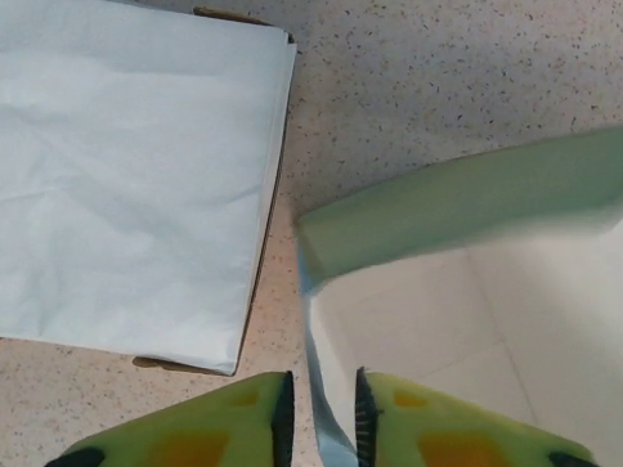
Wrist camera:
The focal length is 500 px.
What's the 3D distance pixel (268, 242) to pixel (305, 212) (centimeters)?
3.3 cm
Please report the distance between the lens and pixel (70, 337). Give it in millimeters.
294 mm
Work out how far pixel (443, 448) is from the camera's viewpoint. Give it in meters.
0.070 m
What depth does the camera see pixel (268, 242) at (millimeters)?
353 mm
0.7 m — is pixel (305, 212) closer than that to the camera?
yep
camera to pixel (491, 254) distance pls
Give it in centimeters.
34.2 cm
